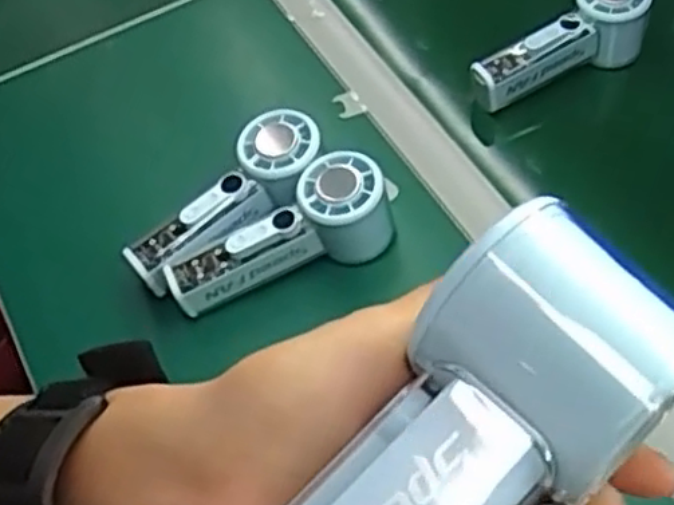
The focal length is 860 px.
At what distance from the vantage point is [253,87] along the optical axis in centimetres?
80.3

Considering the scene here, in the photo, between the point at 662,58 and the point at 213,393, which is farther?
the point at 662,58

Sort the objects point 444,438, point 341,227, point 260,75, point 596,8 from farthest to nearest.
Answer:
point 260,75 → point 596,8 → point 341,227 → point 444,438

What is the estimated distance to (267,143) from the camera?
0.629 m

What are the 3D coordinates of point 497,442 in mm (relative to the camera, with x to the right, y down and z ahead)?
(38, 45, 201)

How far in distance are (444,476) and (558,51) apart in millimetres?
532

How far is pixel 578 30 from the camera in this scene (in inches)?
25.75

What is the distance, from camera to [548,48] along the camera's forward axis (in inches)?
26.15

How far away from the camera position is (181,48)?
2.689 ft

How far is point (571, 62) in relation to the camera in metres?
0.669

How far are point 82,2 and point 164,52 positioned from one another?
82 mm

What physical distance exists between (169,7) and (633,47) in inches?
16.40

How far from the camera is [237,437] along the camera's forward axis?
210 millimetres

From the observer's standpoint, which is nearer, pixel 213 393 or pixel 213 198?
pixel 213 393

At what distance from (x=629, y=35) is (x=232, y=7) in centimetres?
34.8

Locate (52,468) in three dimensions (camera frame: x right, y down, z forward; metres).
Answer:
(-0.070, 0.054, 0.224)

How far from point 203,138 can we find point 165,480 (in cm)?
66.2

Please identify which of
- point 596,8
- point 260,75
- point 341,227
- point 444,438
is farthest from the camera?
point 260,75

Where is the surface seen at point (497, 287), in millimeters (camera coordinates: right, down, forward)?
(39, 9, 208)

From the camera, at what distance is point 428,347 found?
21.3 centimetres

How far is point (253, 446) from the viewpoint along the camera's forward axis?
0.209 metres

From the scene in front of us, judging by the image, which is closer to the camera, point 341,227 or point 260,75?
point 341,227

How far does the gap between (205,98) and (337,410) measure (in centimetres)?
65.5
